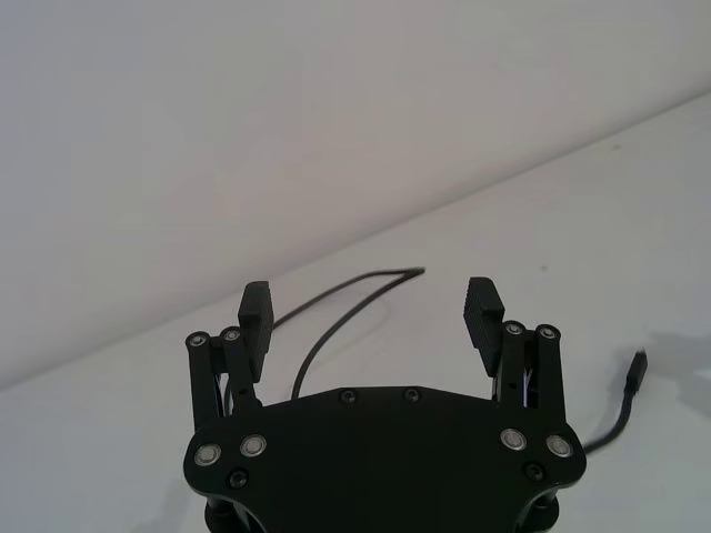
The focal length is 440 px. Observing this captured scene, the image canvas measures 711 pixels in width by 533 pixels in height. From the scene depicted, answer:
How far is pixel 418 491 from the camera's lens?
0.09 metres

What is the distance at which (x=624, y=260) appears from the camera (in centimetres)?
40.7

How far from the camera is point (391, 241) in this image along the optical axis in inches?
19.26

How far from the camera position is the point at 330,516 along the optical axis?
84mm

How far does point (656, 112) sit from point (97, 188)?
0.77 m

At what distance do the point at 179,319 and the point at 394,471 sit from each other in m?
0.43

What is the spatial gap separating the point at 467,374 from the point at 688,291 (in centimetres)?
21.0

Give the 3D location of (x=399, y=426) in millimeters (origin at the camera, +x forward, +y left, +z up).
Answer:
(105, -10, -40)

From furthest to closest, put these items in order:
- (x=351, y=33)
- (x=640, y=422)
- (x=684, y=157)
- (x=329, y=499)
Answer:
(x=684, y=157)
(x=351, y=33)
(x=640, y=422)
(x=329, y=499)

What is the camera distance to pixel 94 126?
0.39 metres

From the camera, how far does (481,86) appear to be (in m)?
0.53

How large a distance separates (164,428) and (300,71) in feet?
1.14

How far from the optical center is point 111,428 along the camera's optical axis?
330mm

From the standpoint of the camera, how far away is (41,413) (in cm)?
36.9

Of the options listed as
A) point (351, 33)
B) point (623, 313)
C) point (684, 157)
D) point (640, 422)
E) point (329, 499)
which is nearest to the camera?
point (329, 499)

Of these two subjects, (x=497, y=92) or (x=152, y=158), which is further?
(x=497, y=92)

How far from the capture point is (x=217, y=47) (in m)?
0.40

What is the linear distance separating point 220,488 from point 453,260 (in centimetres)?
37.4

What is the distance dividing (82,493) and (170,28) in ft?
1.20

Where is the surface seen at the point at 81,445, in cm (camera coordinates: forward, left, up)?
(31.9, 20.3, -13.7)

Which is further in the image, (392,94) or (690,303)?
(392,94)

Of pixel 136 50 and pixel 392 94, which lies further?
pixel 392 94

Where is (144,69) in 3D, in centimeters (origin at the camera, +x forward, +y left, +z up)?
(38.4, 18.8, 16.8)
